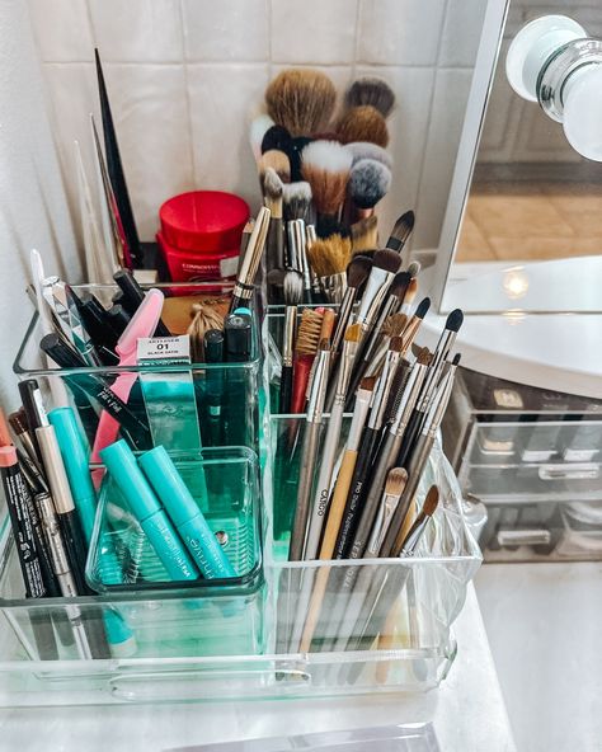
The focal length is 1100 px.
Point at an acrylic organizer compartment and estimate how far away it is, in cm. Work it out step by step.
Position in the image: (376, 598)
Edges: (346, 418), (381, 690)
Apparent size = √((381 - 346)² + (690 - 418)²) = 274 px
True size ≈ 13.0 cm
Depth = focal length · true size / apparent size = 1100 · 13.0 / 274 = 52.2 cm
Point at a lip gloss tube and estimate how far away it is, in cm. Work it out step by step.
Position in the image: (147, 511)
Edges: (109, 445), (188, 579)
Apparent size = √((188 - 109)² + (579 - 445)²) = 156 px
True size ≈ 6.9 cm
Depth = focal length · true size / apparent size = 1100 · 6.9 / 156 = 48.7 cm
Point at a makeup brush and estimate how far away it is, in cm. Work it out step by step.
Position in the image: (330, 441)
Edges: (307, 558), (353, 324)
Apparent size = √((353 - 307)² + (558 - 324)²) = 238 px
True size ≈ 11.0 cm
Depth = focal length · true size / apparent size = 1100 · 11.0 / 238 = 50.8 cm
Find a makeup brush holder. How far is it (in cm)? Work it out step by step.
Position in the image: (168, 386)
Edges: (15, 361), (264, 396)
Apparent size = √((264 - 15)² + (396 - 361)²) = 251 px
True size ≈ 12.3 cm
Depth = focal length · true size / apparent size = 1100 · 12.3 / 251 = 53.9 cm
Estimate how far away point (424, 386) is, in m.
0.496
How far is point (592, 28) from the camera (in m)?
0.628
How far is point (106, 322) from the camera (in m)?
0.549
